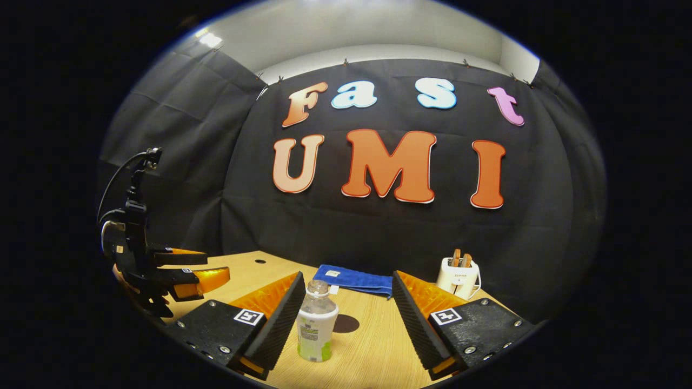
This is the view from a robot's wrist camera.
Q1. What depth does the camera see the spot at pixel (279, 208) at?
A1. 29.6in

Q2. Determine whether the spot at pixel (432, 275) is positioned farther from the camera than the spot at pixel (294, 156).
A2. No

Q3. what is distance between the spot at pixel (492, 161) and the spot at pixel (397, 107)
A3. 17.3in

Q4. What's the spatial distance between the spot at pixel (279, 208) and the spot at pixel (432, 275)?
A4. 28.7in

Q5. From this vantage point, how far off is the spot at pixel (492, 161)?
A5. 17.4in

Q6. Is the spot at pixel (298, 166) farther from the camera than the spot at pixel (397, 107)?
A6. Yes

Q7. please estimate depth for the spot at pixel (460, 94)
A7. 19.0in

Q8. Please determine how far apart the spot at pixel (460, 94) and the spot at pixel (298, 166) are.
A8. 32.2in

